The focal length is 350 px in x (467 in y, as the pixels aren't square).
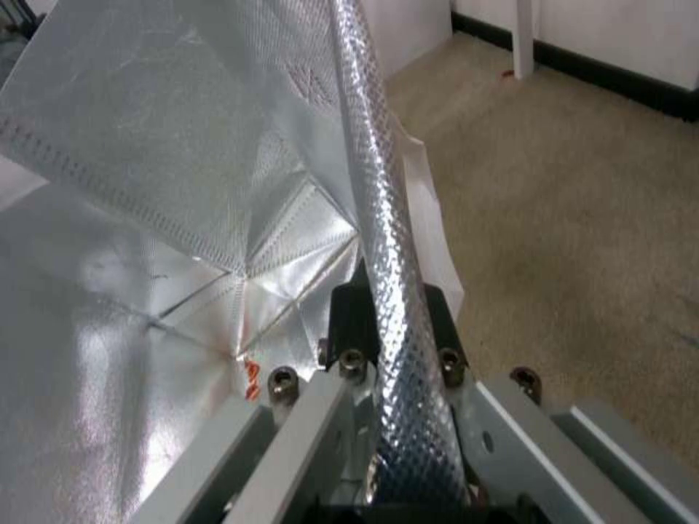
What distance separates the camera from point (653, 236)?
63.0cm

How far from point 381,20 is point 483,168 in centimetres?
66.9

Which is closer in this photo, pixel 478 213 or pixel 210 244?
pixel 210 244

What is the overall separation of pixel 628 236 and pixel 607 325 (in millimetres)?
166

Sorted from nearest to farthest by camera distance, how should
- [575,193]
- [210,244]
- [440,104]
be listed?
1. [210,244]
2. [575,193]
3. [440,104]

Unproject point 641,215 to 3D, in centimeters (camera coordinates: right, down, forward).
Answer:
(55.3, -7.5, 66.1)

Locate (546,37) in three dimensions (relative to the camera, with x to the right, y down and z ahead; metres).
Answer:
(0.579, -0.511, 1.024)

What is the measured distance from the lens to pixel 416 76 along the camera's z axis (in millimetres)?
1290

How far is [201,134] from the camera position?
0.783ft

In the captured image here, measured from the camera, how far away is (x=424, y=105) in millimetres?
1155

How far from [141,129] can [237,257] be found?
0.097 m

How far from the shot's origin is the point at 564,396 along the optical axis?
53.3cm

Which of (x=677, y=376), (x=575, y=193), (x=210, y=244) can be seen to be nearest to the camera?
(x=210, y=244)

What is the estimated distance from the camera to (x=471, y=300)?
0.680 m

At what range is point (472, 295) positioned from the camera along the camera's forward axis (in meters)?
0.686

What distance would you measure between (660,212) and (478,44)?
2.689ft

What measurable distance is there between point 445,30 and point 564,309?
107.6cm

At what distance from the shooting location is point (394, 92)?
1.270 meters

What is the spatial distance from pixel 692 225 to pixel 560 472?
80.0 cm

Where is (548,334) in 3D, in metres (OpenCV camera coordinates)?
(0.337, 0.085, 0.594)

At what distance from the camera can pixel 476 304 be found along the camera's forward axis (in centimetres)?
67.0

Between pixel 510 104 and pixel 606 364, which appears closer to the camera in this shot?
pixel 606 364

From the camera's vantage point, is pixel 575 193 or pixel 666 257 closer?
pixel 666 257
